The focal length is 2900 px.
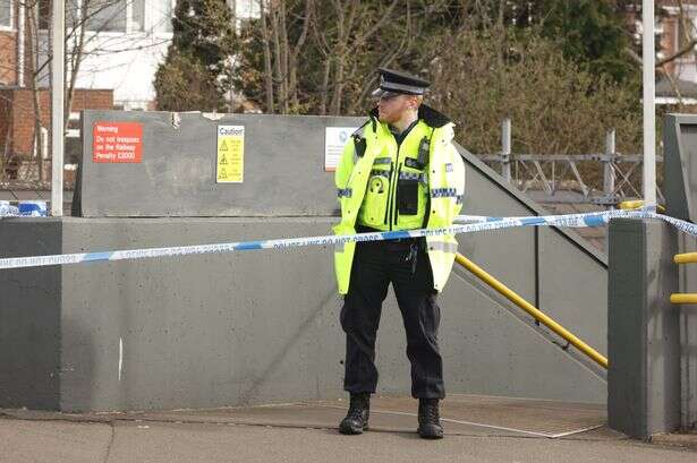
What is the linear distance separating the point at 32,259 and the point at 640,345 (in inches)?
120

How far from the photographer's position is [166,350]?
1576 centimetres

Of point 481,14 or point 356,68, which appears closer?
point 356,68

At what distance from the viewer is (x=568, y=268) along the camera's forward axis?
826 inches

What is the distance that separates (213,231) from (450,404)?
1808 mm

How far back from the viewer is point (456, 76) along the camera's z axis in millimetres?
46375

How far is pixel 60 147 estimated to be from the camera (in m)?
15.1

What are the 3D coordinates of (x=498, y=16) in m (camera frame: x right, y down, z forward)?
(2.89, -4.15, 55.91)

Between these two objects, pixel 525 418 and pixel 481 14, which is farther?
pixel 481 14

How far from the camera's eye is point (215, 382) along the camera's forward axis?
52.9 ft

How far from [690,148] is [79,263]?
10.6ft

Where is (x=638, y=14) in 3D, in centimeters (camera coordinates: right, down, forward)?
(763, -572, 7619)

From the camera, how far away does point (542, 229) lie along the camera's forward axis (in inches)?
814

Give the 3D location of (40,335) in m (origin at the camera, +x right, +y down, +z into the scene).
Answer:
(-1.60, 0.54, 15.07)

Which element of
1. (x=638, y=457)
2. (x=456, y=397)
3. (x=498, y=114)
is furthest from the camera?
(x=498, y=114)

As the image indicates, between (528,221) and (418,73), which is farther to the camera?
(418,73)

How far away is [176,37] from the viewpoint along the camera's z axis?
151 ft

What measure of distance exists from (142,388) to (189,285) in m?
0.67

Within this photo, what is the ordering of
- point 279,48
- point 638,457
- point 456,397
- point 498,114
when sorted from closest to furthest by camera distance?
point 638,457 → point 456,397 → point 279,48 → point 498,114

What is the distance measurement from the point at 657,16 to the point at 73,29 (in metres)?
46.1

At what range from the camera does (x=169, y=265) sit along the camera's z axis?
15.7 m

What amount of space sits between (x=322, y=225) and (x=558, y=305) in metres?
4.32

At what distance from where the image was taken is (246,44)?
125ft
